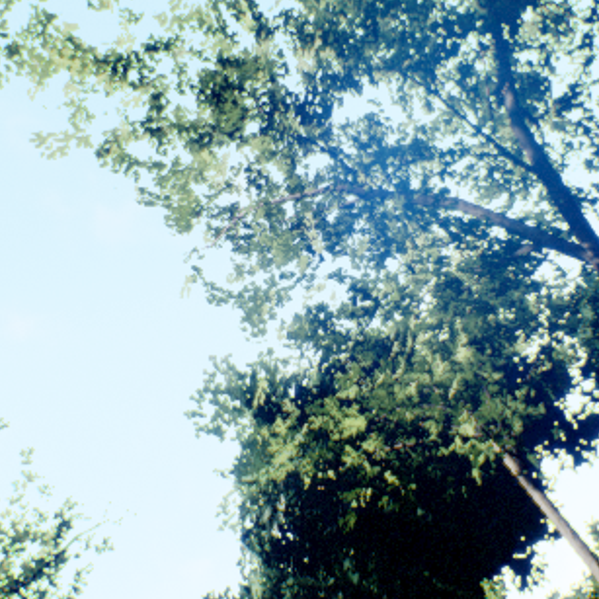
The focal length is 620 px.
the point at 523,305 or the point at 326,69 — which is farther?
the point at 523,305

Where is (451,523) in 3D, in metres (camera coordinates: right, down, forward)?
(10.03, 14.41, 42.02)

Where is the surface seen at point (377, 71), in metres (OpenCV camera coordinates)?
(1.91, -5.57, 14.61)

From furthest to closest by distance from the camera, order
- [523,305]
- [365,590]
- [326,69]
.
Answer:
[365,590]
[523,305]
[326,69]

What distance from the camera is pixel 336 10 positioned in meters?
15.9

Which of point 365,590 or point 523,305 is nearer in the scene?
point 523,305

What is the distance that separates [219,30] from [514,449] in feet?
73.2

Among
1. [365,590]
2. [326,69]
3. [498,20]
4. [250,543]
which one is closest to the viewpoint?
[326,69]

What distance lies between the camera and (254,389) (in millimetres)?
44221

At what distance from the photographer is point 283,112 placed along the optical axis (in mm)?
15776

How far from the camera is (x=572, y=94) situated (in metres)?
19.9

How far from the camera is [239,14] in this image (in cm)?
1420

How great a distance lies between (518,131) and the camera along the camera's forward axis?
17.3 meters

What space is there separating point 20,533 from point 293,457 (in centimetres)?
1771

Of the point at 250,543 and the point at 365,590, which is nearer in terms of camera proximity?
the point at 365,590

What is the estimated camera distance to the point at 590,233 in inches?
621

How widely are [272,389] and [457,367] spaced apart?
46.6 feet

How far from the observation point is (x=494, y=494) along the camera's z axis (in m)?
50.7

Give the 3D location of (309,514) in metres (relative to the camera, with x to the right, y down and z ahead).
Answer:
(0.68, 12.88, 39.51)

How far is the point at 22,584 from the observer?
37.0 m

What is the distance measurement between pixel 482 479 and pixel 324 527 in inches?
550

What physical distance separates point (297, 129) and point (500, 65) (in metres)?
6.59

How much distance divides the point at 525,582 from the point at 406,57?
4972 centimetres
